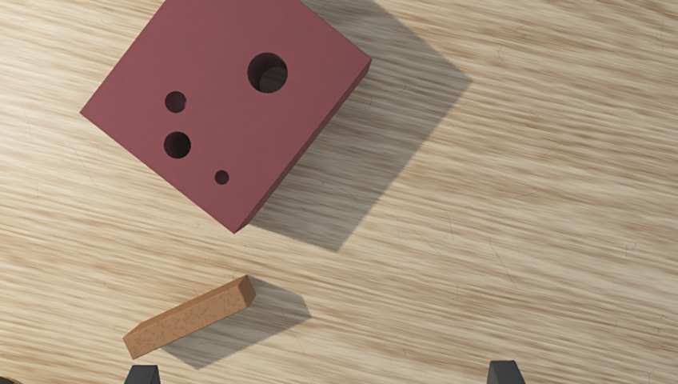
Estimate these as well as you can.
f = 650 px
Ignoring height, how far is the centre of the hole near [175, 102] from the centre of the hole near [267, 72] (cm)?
6cm
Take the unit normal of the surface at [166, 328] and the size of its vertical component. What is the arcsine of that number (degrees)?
90 deg
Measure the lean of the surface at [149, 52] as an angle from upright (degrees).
90 deg
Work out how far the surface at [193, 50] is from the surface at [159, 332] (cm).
18cm
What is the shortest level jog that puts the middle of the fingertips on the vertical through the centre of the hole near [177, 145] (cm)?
11cm
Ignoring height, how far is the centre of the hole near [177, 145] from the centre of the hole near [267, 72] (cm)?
7cm
